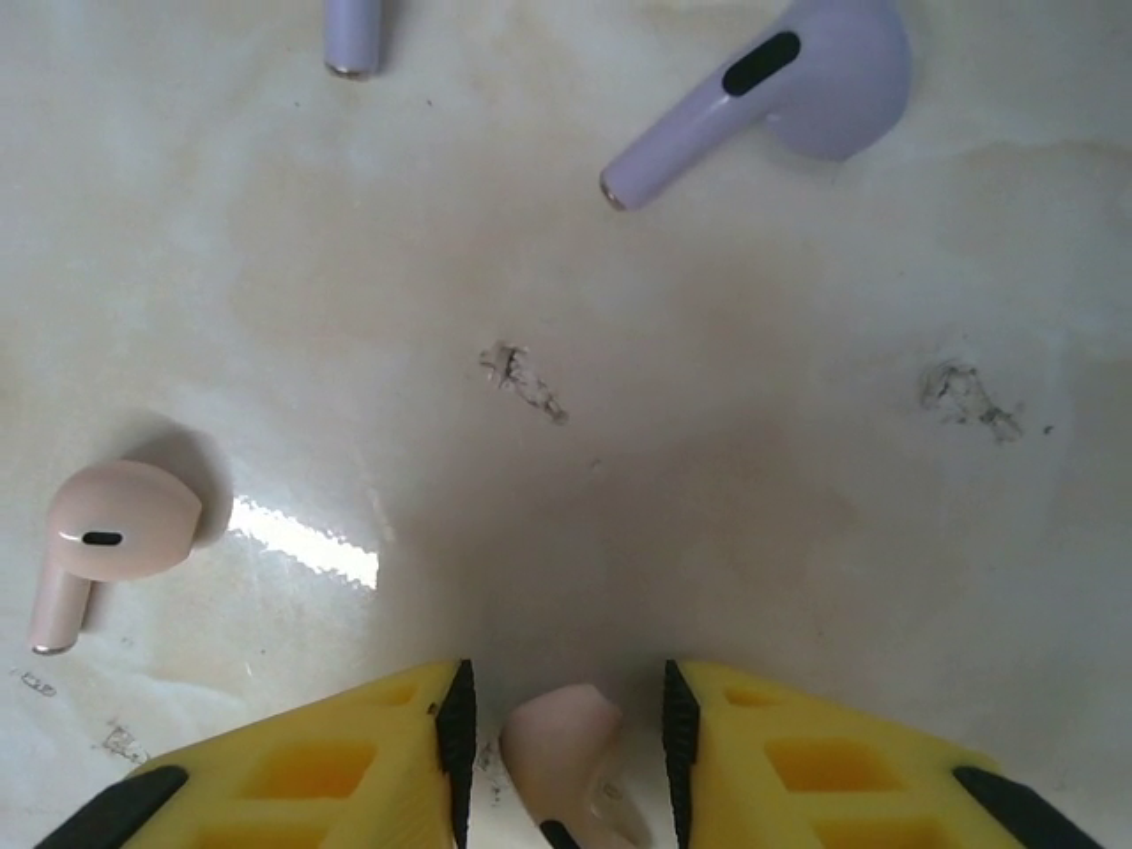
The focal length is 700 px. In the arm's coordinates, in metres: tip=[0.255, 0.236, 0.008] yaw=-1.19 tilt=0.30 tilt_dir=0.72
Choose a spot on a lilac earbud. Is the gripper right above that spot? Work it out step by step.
Lilac earbud: at (796, 82)
Spot straight below the gripper: (571, 694)
Gap right in the picture ≈ 0.024 m
Gap up in the picture ≈ 0.072 m
Picture right, in the arm's axes = (cos(yaw), sin(yaw)) = (cos(-1.19), sin(-1.19)) = (0.372, -0.928)
Picture up, in the arm's axes = (-sin(yaw), cos(yaw)) = (0.928, 0.372)
Move = gap right · picture right + gap up · picture up = 0.024 · (0.372, -0.928) + 0.072 · (0.928, 0.372) = (0.076, 0.005) m
Target = tip + move = (0.255, 0.236) + (0.076, 0.005) = (0.331, 0.241) m
Length of the move = √(0.076² + 0.005²) = 0.076 m
Lined up (within 0.02 m)? 0.076 ≥ 0.02, so no
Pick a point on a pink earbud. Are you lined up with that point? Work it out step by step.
Pink earbud: at (566, 752)
Spot straight below the gripper: (571, 694)
Gap right in the picture ≈ 0.000 m
Gap up in the picture ≈ -0.005 m
Picture right, in the arm's axes = (cos(yaw), sin(yaw)) = (cos(-1.19), sin(-1.19)) = (0.372, -0.928)
Picture up, in the arm's axes = (-sin(yaw), cos(yaw)) = (0.928, 0.372)
Move = gap right · picture right + gap up · picture up = 0.000 · (0.372, -0.928) + (-0.005) · (0.928, 0.372) = (-0.005, -0.002) m
Target = tip + move = (0.255, 0.236) + (-0.005, -0.002) = (0.250, 0.234) m
Length of the move = √((-0.005)² + (-0.002)²) = 0.005 m
Lined up (within 0.02 m)? 0.005 < 0.02, so yes
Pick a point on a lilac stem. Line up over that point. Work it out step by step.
Lilac stem: at (354, 36)
Spot straight below the gripper: (571, 694)
Gap right in the picture ≈ -0.022 m
Gap up in the picture ≈ 0.081 m
Picture right, in the arm's axes = (cos(yaw), sin(yaw)) = (cos(-1.19), sin(-1.19)) = (0.372, -0.928)
Picture up, in the arm's axes = (-sin(yaw), cos(yaw)) = (0.928, 0.372)
Move = gap right · picture right + gap up · picture up = -0.022 · (0.372, -0.928) + 0.081 · (0.928, 0.372) = (0.067, 0.051) m
Target = tip + move = (0.255, 0.236) + (0.067, 0.051) = (0.322, 0.287) m
Length of the move = √(0.067² + 0.051²) = 0.084 m
Lined up already (within 0.02 m)? 0.084 ≥ 0.02, so no
